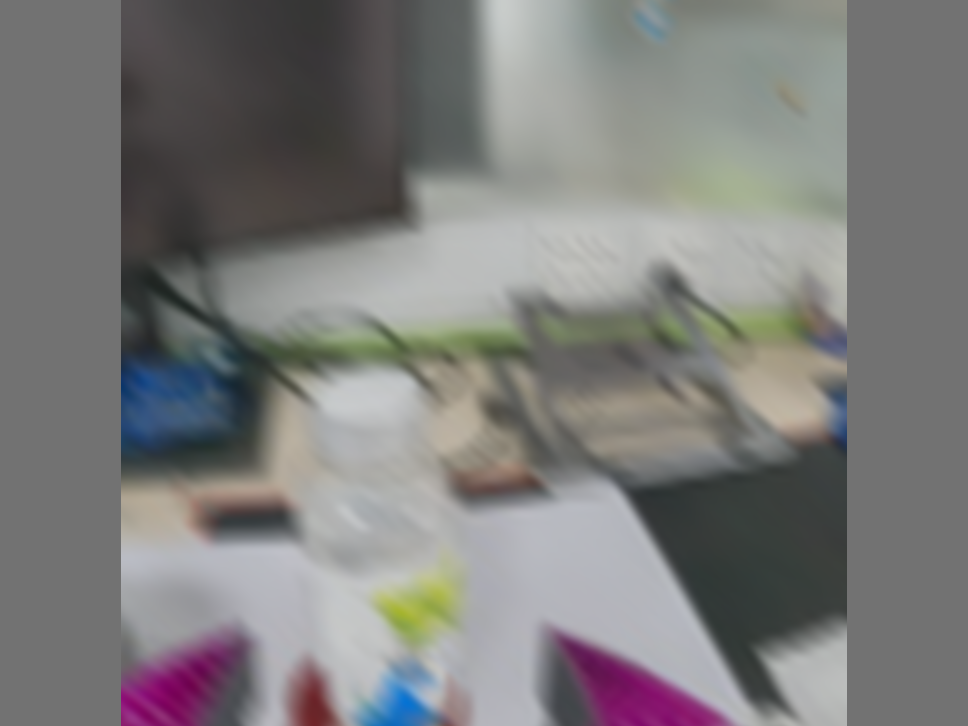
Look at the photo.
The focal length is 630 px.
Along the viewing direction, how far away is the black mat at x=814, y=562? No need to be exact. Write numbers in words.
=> Three hundred eighty-seven millimetres.
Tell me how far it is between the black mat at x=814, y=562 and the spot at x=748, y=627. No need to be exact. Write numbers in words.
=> Eighty-eight millimetres.
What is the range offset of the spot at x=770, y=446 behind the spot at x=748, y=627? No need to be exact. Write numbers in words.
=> One hundred sixty-six millimetres.
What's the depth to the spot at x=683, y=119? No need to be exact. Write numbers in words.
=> Six hundred thirty-six millimetres.
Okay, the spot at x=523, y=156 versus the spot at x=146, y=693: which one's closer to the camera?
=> The spot at x=146, y=693.
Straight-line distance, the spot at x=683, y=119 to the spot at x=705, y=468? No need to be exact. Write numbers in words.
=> Three hundred eighty millimetres.
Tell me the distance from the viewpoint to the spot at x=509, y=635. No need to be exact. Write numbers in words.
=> Three hundred thirty-eight millimetres.
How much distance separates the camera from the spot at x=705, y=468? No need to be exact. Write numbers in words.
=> Four hundred eighty-nine millimetres.
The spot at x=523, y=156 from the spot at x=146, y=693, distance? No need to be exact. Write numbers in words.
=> Five hundred ninety-eight millimetres.
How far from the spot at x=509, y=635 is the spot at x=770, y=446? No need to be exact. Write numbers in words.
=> Two hundred ninety-eight millimetres.
